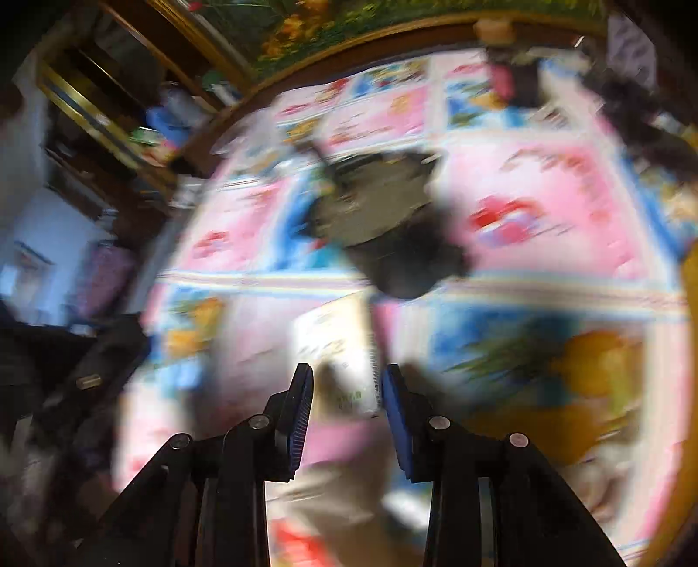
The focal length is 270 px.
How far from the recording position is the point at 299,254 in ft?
0.689

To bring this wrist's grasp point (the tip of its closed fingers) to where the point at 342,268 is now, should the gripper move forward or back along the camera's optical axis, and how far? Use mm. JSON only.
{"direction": "forward", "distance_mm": 54}

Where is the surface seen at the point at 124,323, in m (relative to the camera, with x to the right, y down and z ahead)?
(-0.098, 0.010, 0.089)

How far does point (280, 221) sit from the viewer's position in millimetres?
245

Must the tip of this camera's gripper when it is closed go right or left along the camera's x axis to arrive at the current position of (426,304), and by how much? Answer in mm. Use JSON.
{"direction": "right", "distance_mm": 44}

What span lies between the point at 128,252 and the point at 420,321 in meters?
4.078

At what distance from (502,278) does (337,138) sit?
24.6 cm

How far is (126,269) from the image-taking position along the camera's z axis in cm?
268.3

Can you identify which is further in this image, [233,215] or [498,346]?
[233,215]

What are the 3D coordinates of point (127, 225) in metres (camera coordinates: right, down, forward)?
(-2.885, -1.013, 2.582)

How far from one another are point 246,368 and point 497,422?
0.557ft

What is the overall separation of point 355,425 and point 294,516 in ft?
0.243

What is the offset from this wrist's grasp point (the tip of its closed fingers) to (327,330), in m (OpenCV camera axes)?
(-0.011, -0.020, 0.022)

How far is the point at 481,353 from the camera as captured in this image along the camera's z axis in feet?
0.389

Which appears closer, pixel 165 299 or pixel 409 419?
pixel 409 419

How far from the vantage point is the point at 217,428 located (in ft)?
0.583

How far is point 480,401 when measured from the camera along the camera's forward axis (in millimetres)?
110

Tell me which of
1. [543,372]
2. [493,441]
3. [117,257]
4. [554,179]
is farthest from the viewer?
[117,257]

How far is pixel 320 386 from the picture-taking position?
142 mm

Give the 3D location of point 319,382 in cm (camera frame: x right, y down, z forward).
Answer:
(-1.4, 4.5, 14.3)

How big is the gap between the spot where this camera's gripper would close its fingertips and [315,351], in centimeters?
2.9

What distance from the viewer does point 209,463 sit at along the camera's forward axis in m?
0.064

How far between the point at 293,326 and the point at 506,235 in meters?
0.151

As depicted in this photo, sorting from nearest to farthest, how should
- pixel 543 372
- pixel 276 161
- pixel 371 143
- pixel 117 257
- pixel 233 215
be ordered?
pixel 543 372 < pixel 371 143 < pixel 276 161 < pixel 233 215 < pixel 117 257

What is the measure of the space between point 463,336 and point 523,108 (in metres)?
0.235

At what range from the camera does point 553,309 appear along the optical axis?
0.350 feet

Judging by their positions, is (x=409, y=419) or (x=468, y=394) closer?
(x=409, y=419)
